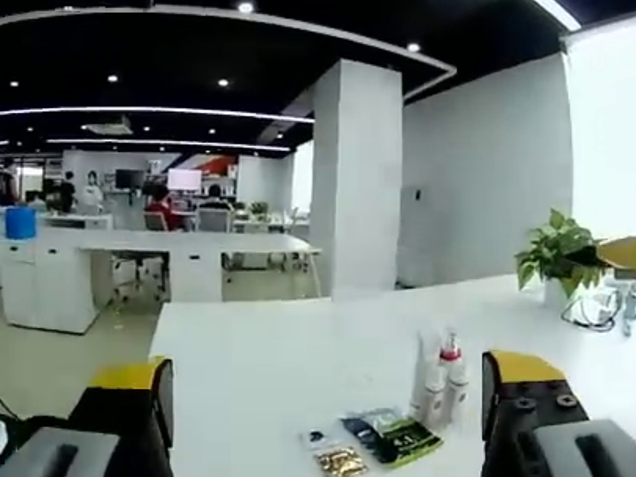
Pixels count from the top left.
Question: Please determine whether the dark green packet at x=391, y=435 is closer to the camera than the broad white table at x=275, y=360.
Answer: Yep.

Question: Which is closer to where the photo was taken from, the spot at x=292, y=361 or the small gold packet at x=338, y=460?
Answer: small gold packet at x=338, y=460

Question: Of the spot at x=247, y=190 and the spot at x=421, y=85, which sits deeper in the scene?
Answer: spot at x=247, y=190

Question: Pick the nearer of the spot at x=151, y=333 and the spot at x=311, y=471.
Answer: spot at x=311, y=471

